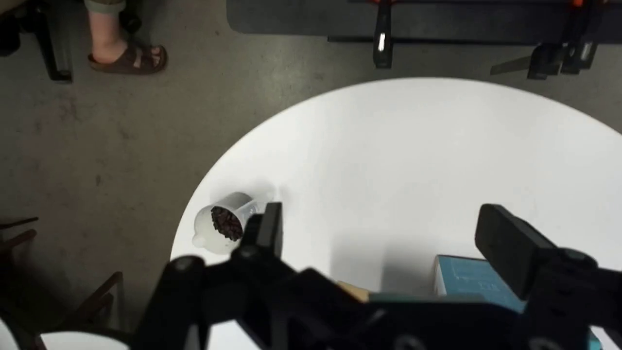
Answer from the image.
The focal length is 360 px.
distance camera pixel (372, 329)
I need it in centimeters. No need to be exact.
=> 8 centimeters
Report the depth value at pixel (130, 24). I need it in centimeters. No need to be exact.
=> 139 centimeters
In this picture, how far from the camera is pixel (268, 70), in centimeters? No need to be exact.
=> 134 centimeters
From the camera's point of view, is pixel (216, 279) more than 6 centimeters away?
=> yes
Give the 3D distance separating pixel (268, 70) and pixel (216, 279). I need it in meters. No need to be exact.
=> 1.31 meters
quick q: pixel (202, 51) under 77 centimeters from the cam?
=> no
